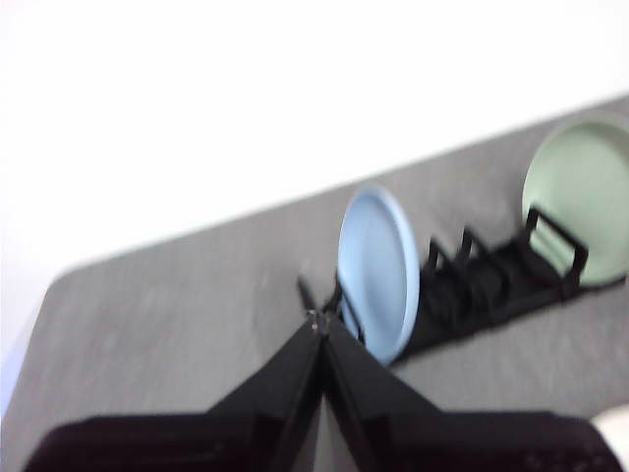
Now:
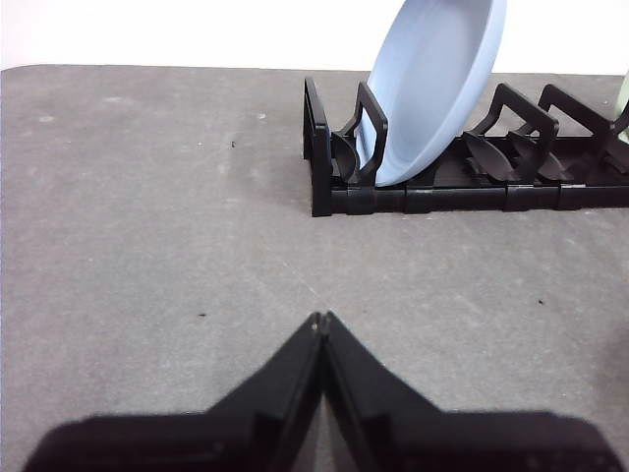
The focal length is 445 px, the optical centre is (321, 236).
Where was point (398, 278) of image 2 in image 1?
hidden
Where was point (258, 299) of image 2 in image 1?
out of view
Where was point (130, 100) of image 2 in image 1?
[164, 294]
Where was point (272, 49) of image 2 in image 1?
[253, 200]
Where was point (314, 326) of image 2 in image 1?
on the gripper
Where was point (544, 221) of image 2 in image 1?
[485, 347]
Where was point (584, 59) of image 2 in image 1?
[502, 129]
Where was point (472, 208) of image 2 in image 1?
[435, 348]
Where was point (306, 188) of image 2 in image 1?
hidden
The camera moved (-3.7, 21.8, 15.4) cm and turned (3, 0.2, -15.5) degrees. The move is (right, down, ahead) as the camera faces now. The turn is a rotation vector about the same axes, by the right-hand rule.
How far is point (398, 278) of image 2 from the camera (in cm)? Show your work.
In image 1: hidden, so can't triangulate
Depth by eye ≈ 30.4 cm
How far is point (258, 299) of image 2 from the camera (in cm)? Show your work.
In image 1: out of view, so can't triangulate
Depth by eye ≈ 28.1 cm
